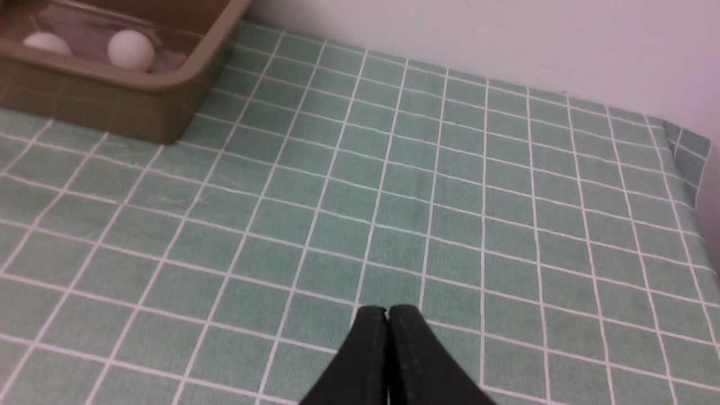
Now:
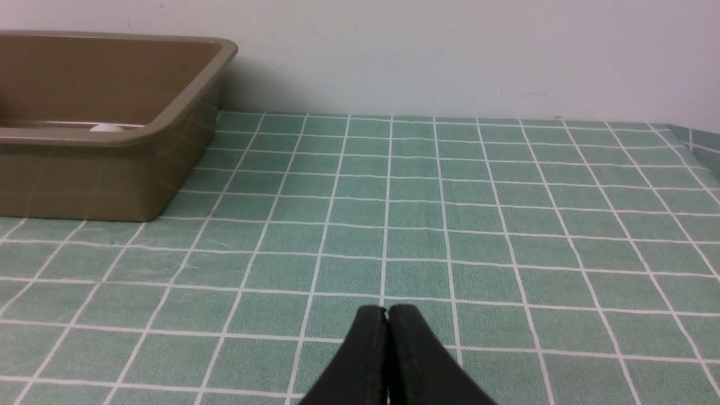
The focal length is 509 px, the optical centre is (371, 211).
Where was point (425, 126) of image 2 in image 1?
[437, 79]
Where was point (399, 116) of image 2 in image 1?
[414, 61]
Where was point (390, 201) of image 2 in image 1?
[388, 162]
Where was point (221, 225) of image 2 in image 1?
[232, 161]
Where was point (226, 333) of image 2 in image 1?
[231, 273]
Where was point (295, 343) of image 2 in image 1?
[287, 293]
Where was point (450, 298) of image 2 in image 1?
[421, 272]
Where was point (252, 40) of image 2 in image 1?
out of view
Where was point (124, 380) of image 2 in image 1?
[143, 303]
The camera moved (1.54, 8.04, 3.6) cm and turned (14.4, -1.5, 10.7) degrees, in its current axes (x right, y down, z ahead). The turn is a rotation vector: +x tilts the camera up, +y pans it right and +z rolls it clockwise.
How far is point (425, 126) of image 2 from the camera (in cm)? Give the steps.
In image 1: (437, 79)
Lens distortion: small
Corrected for the turn = (437, 79) rotated by (-14.4, 1.5, -10.7) degrees = (435, 198)
Parallax in y = 198 - 126 = 72 px
Pixels from centre = 198 - 211 = -13 px
Depth = (focal length × move down - pixels from centre × move ahead) / parallax = (509 × 8.04 - (-13) × 3.6) / 72 = (4092.36 - (-46.8)) / 72 = 4139.16 / 72 = 57.5 cm
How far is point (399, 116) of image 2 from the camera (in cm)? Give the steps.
In image 1: (414, 61)
Lens distortion: small
Corrected for the turn = (414, 61) rotated by (-14.4, 1.5, -10.7) degrees = (410, 186)
Parallax in y = 186 - 116 = 70 px
Pixels from centre = 186 - 211 = -25 px
Depth = (focal length × move down - pixels from centre × move ahead) / parallax = (509 × 8.04 - (-25) × 3.6) / 70 = (4092.36 - (-90)) / 70 = 4182.36 / 70 = 59.7 cm
